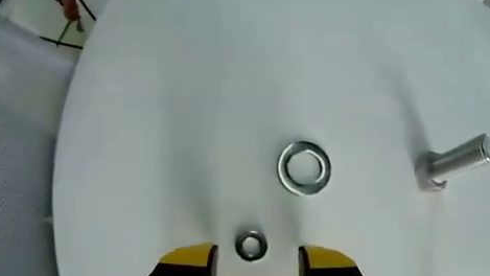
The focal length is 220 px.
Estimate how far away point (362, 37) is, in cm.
17.0
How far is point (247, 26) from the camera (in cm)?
17.5
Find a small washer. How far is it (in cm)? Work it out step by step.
Position in the image: (299, 146)
Edges: (304, 141), (304, 194)
Size in pixels = 194 - 141 = 53 px
Physical size ≈ 3.4 cm
Depth = focal length · physical size / size in pixels = 220 · 3.4 / 53 = 14.1 cm
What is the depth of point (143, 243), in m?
0.121
